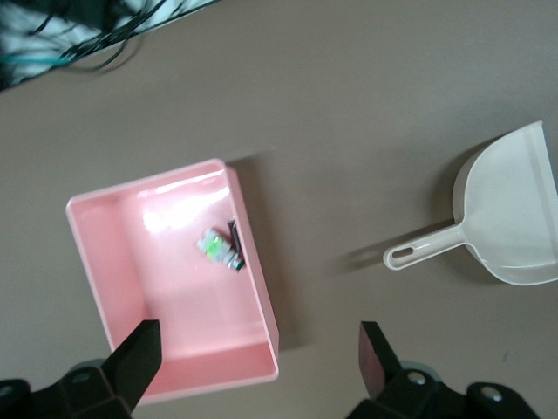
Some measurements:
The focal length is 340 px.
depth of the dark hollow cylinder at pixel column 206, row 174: no dark hollow cylinder in this image
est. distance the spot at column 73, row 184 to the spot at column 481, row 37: 70 cm
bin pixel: column 255, row 271
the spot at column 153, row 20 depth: 54 cm
